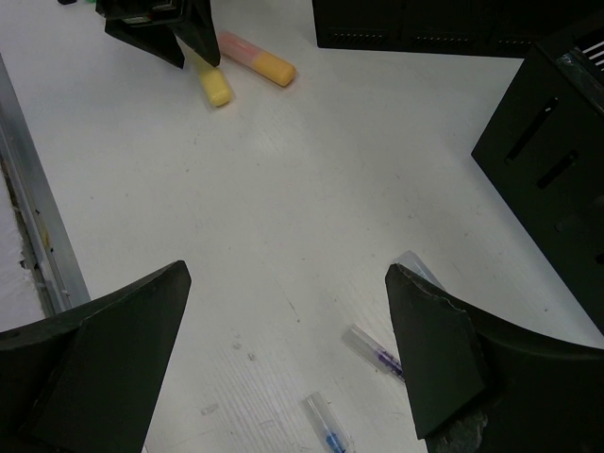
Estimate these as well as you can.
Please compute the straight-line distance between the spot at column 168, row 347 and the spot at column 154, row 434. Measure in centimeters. 21.5
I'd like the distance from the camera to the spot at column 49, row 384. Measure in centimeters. 6.9
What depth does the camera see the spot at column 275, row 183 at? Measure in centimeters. 35.1
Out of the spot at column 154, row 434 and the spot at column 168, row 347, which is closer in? spot at column 168, row 347
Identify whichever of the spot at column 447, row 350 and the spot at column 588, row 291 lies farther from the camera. spot at column 588, row 291
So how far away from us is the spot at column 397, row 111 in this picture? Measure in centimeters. 36.0
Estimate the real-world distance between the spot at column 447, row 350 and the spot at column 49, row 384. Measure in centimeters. 8.6
